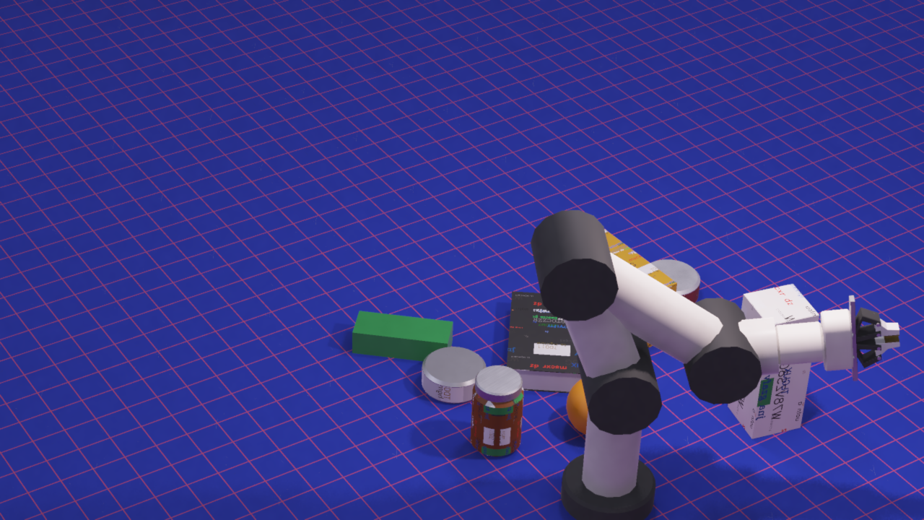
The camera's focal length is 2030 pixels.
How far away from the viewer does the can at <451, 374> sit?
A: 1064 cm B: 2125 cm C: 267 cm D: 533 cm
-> C
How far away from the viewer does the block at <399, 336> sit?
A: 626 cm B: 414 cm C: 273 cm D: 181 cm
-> C
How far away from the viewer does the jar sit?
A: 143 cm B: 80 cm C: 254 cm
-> C
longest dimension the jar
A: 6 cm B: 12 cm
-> B
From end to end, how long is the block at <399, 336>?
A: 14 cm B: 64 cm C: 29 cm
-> A
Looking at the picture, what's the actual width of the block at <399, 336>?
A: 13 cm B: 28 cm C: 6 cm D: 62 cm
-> C
